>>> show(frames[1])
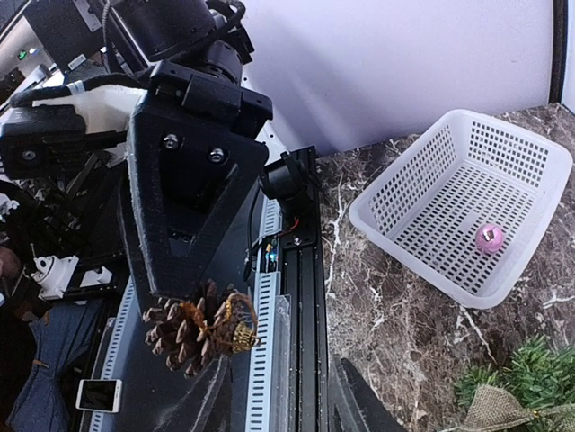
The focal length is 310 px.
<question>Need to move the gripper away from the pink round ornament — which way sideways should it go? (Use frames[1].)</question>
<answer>Left</answer>
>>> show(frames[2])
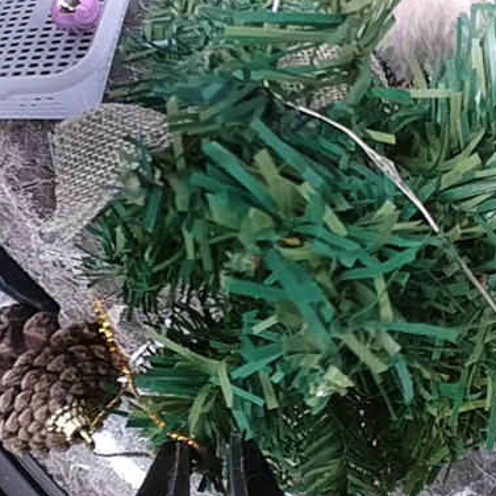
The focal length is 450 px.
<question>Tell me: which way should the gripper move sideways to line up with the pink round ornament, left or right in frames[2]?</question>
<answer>Left</answer>
